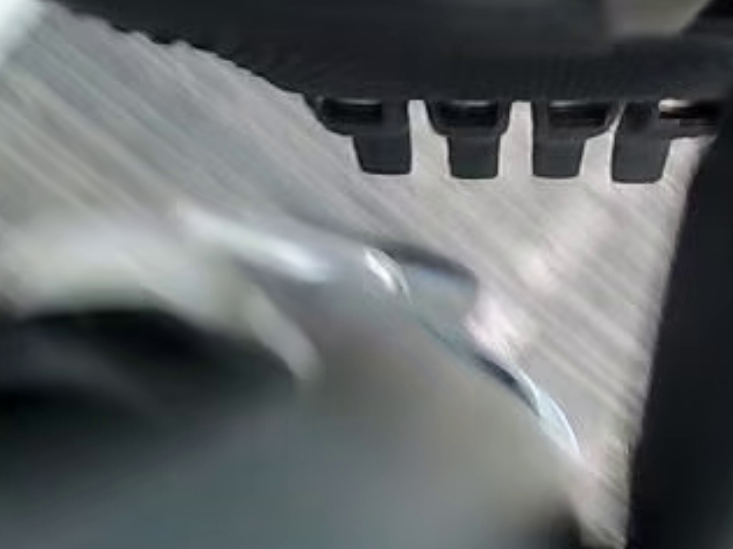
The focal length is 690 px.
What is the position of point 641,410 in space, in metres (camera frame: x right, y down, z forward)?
(0.027, 0.014, 0.065)

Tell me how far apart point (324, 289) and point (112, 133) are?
54.4cm

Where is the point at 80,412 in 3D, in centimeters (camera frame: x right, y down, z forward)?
(-3.2, 1.6, 8.9)

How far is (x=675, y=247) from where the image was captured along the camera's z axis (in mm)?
61

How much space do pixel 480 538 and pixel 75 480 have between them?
4.4 centimetres

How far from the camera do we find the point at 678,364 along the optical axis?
0.187 ft

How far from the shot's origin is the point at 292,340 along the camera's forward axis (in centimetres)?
10.9

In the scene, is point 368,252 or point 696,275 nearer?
point 696,275

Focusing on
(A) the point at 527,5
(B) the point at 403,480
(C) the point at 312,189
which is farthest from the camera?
(C) the point at 312,189

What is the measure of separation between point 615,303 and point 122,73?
46.0cm

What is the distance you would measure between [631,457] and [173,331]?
0.065m

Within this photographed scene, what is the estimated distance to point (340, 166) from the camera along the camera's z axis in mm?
612

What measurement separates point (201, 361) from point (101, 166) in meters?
0.573

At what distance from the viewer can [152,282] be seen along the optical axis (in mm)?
118

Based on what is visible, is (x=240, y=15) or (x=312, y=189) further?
(x=312, y=189)

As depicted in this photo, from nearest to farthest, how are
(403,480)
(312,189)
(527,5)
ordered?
1. (527,5)
2. (403,480)
3. (312,189)

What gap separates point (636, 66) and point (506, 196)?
1.829 ft

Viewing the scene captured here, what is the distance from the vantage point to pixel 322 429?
0.093 meters

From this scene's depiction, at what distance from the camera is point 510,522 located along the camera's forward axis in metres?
0.085

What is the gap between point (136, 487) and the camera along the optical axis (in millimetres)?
82

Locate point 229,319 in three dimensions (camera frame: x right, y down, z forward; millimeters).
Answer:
(-19, 7, 109)

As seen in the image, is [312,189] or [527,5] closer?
[527,5]

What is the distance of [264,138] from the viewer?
613 millimetres
